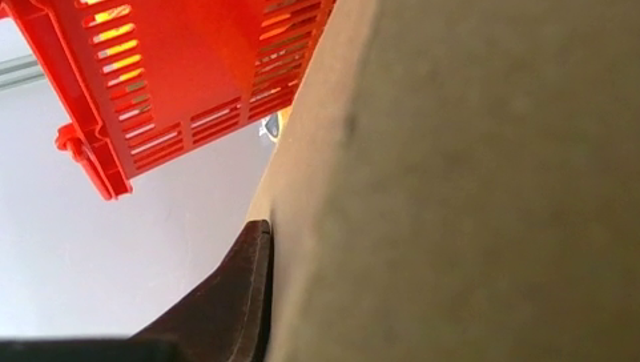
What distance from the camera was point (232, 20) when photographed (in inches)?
12.64

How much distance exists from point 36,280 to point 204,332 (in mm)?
797

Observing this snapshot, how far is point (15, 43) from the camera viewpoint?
0.777 meters

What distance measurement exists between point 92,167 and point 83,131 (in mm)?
64

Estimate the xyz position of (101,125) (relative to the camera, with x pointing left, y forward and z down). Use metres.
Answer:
(0.135, 0.343, -0.034)

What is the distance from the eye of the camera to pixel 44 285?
77.0 cm

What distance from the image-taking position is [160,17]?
0.925ft

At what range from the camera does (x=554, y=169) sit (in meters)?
0.052

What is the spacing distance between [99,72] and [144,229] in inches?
21.76

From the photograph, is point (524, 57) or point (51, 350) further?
point (524, 57)

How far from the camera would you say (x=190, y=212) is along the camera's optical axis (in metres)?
0.833

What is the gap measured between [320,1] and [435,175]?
31.3 cm

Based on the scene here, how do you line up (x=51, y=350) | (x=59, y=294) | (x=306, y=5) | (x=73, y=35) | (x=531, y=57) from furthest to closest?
(x=59, y=294) > (x=306, y=5) > (x=73, y=35) > (x=531, y=57) > (x=51, y=350)

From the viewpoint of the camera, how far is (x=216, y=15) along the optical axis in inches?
12.07

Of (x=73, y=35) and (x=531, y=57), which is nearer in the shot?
(x=531, y=57)

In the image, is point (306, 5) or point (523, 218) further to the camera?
point (306, 5)

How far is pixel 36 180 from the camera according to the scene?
2.639ft

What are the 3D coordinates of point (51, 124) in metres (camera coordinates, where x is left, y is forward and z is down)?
(0.406, 0.830, -0.085)

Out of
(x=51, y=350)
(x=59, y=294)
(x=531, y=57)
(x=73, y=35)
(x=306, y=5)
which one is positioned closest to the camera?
(x=51, y=350)

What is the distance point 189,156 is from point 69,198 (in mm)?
185

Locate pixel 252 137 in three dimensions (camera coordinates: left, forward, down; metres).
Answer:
(0.106, 0.878, -0.067)

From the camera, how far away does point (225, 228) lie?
2.743 ft

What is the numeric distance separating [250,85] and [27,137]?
0.558 meters
